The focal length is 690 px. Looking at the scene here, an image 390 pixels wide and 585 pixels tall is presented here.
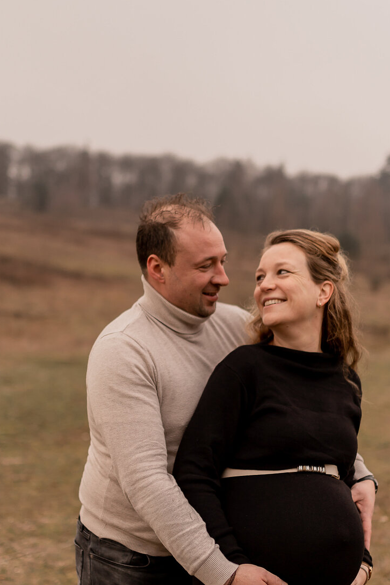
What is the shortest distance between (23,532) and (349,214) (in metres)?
63.6

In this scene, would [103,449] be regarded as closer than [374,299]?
Yes

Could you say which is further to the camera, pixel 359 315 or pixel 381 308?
pixel 381 308

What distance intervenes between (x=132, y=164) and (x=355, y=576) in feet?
256

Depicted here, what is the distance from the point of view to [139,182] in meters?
77.1

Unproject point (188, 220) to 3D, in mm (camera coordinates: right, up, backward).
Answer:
(-18, 207, -2012)

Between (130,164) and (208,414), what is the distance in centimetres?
7803

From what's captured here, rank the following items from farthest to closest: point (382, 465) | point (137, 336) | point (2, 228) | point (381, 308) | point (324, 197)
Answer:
point (324, 197) > point (2, 228) > point (381, 308) > point (382, 465) > point (137, 336)

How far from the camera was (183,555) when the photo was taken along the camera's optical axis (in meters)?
1.69

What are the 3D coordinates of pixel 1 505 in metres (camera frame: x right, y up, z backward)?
(-1.75, -1.92, -6.08)

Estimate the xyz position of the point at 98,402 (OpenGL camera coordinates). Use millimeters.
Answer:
(-262, -299, -1850)

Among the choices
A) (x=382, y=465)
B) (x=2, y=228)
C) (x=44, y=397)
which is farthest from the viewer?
(x=2, y=228)

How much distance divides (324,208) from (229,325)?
221ft

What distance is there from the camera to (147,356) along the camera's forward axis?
189 cm

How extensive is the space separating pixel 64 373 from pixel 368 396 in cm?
596

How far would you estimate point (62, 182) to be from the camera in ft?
250

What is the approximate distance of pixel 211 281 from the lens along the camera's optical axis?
6.66ft

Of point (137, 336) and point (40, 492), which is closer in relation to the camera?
point (137, 336)

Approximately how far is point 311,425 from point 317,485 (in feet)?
0.53

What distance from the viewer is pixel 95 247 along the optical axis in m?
47.6

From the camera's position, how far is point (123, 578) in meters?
1.91

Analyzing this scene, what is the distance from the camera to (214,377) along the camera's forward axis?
6.19ft

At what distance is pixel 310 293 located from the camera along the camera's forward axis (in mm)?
2026
